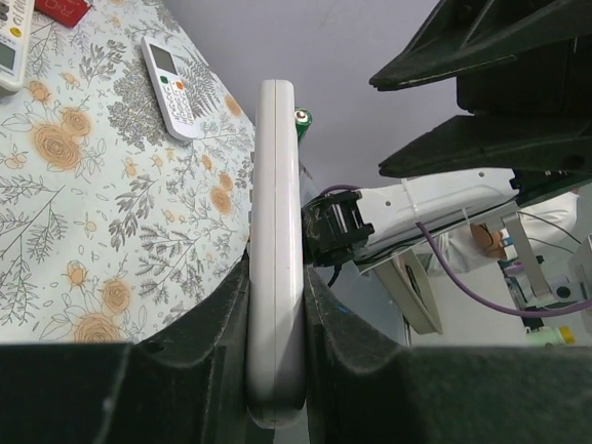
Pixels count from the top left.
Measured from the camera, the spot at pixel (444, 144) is 0.184 m away.
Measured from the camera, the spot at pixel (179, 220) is 0.443 m away.
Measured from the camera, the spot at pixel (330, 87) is 0.714 m away.
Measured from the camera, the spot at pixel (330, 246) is 0.493 m away.
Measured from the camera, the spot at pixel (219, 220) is 0.508 m away.
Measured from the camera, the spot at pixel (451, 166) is 0.175 m away.
